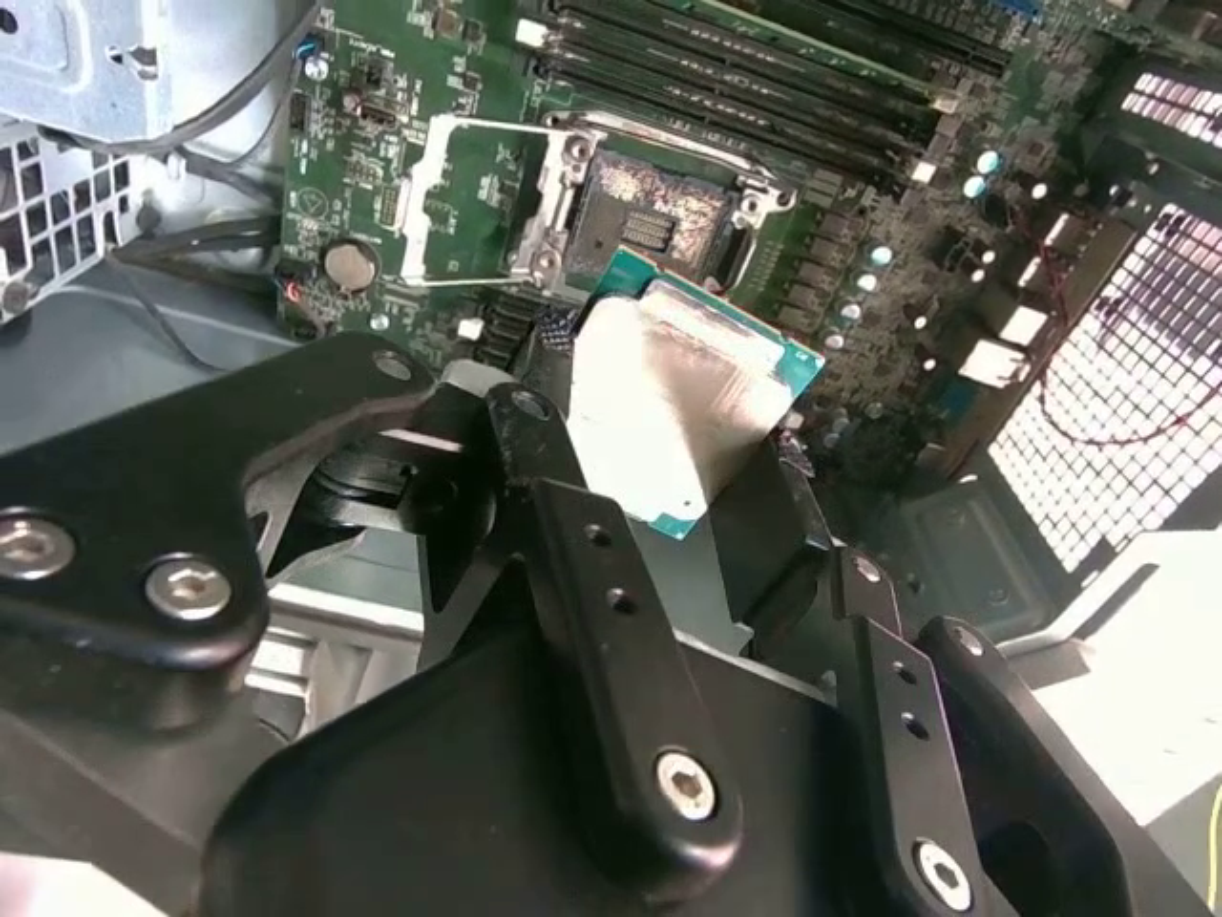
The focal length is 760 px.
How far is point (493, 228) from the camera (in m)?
0.307
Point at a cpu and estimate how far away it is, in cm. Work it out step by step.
Pixel: (678, 413)
Edges: (579, 330), (746, 452)
Size in pixels = √((746 - 579)² + (452 - 330)²) = 207 px
True size ≈ 4.1 cm
Depth = focal length · true size / size in pixels = 760 · 4.1 / 207 = 15.1 cm
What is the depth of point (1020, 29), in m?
0.262
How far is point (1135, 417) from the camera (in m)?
0.252
